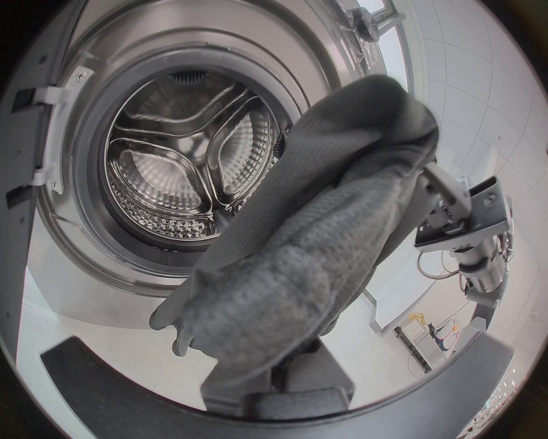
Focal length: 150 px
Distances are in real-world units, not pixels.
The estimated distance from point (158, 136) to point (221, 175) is 22.0cm.
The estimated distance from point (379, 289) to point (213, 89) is 298.9cm.
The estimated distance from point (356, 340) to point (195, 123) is 160.3cm.
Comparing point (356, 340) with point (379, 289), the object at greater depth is point (379, 289).
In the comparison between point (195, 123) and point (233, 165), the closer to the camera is point (195, 123).
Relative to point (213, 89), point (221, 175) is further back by 15.9cm.
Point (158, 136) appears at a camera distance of 28.8cm.
